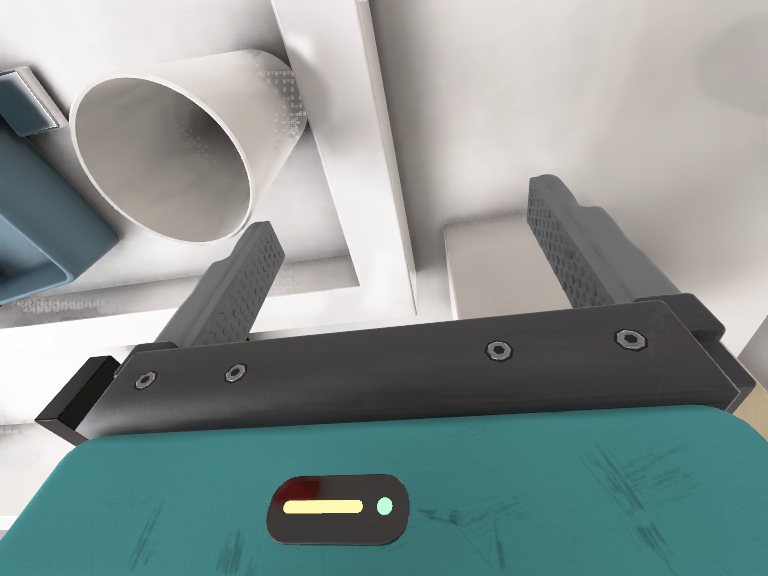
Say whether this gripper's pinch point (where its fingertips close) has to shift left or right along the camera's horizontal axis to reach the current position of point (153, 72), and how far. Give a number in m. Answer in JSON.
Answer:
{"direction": "left", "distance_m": 0.084}

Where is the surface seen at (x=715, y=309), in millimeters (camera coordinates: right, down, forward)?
(331, 21, 339)

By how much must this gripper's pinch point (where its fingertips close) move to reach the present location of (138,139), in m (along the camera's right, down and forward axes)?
(-0.122, -0.041, 0.012)

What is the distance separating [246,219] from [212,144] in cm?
10.0

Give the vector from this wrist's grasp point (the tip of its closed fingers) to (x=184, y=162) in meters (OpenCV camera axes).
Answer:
(-0.116, -0.040, 0.039)

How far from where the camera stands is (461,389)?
5.5 centimetres

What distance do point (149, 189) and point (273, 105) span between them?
7.3 centimetres

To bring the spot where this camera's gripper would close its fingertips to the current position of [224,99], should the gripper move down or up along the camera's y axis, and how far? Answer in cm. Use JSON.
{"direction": "up", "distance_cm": 4.3}

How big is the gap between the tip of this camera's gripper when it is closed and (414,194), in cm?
13.8

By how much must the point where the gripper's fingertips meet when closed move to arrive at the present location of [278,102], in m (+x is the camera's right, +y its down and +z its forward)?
(-0.059, -0.066, 0.025)

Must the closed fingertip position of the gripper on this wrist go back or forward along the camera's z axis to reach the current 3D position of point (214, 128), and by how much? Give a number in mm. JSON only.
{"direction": "forward", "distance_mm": 69}

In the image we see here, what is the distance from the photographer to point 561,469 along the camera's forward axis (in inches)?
1.68

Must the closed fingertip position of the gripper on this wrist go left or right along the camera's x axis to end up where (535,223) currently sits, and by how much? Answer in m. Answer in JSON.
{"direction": "right", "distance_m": 0.053}

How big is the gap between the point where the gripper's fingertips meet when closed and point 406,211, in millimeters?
144

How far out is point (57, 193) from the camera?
26.1cm

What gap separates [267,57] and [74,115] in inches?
4.42

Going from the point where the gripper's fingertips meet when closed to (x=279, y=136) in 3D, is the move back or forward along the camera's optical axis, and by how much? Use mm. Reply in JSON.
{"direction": "forward", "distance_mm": 19}

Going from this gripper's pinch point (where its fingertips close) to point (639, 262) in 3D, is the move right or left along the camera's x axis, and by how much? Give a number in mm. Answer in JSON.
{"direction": "right", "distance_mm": 60}

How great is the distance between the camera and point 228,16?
19.9 centimetres

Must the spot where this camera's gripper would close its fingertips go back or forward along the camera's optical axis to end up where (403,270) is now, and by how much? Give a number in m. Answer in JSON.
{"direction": "forward", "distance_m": 0.104}
